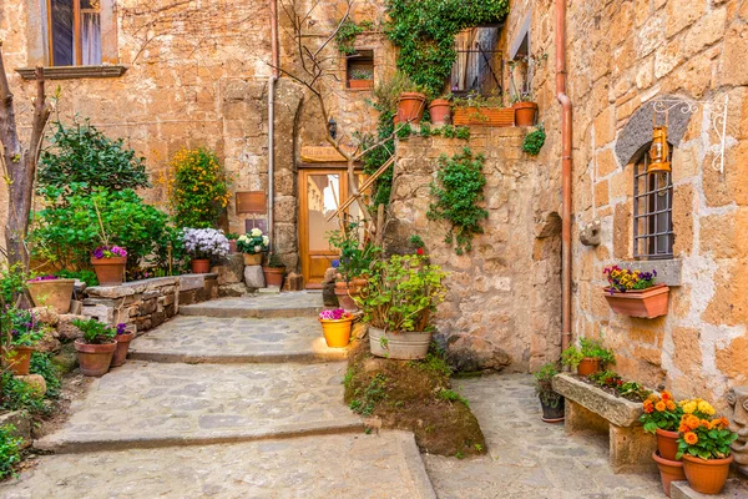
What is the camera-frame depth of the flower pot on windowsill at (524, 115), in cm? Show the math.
Edges: (513, 108), (538, 108)
Physical span across the view ≈ 27.4 cm
Span in the image = 538 − 513 = 25 px
Focal length ≈ 490 px
Depth = focal length × physical span ÷ span in the image = 490 × 27.4 ÷ 25 = 537.0 cm
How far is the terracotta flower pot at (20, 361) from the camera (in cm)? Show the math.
Edges: (21, 346), (21, 375)
Physical span across the view ≈ 21.5 cm
Span in the image = 375 − 346 = 29 px
Depth = focal length × physical span ÷ span in the image = 490 × 21.5 ÷ 29 = 363.3 cm
